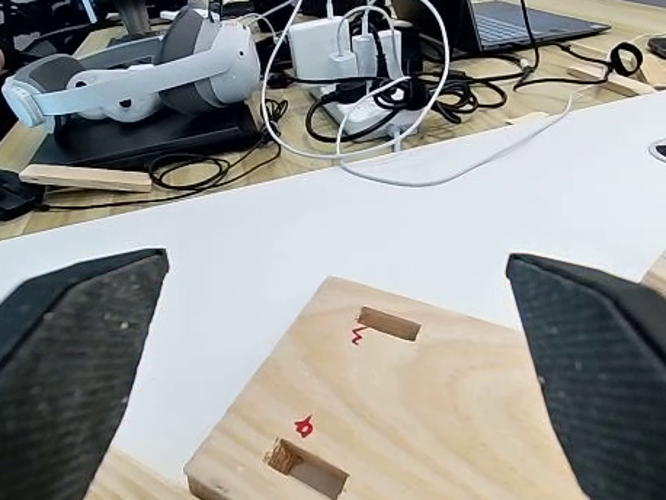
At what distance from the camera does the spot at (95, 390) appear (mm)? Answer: 71 millimetres
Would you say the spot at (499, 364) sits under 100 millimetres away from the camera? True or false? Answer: false
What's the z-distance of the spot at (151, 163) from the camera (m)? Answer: 0.491 metres
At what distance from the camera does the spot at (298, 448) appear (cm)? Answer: 20.5 centimetres
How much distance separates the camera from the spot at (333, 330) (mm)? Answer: 256 millimetres
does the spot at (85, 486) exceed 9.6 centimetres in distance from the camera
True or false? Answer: false
